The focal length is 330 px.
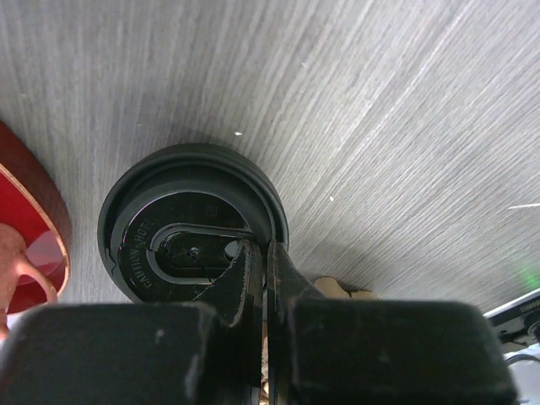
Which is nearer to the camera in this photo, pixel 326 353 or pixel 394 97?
pixel 326 353

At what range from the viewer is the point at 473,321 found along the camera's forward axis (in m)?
0.03

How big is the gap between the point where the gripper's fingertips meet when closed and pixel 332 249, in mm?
112

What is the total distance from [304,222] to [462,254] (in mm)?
127

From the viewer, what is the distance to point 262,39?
13.9 cm

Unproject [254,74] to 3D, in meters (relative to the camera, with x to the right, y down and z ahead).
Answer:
(-0.008, -0.059, 0.151)

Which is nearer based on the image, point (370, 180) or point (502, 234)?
point (370, 180)

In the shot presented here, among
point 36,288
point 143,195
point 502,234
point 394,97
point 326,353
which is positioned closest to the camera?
point 326,353

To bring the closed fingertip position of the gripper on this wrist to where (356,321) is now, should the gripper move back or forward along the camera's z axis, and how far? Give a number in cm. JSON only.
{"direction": "back", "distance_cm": 11.7}

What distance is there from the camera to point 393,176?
0.19 metres

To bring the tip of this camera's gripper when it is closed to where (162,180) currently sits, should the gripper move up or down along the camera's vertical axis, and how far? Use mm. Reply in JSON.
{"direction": "up", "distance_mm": 28}

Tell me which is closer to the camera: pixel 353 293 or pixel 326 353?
pixel 326 353

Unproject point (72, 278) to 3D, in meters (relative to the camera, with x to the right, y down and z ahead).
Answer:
(-0.178, 0.067, 0.294)

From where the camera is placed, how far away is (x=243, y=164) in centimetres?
14.8

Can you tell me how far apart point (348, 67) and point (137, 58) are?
0.09m

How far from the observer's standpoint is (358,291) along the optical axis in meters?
0.29

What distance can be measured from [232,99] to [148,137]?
0.173 feet

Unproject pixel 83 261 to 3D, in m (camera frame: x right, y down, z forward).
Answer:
(-0.155, 0.047, 0.272)

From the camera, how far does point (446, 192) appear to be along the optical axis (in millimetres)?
202

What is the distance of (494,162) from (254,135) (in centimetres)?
13.5

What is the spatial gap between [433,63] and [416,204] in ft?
0.31

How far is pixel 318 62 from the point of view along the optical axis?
145 millimetres

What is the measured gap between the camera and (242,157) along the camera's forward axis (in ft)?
0.51

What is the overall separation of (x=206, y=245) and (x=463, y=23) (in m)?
0.14

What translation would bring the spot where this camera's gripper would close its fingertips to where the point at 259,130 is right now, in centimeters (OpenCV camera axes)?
(-0.3, -5.7, 2.4)

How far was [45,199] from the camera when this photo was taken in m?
0.19

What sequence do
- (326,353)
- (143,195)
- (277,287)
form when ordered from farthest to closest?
(143,195) → (277,287) → (326,353)
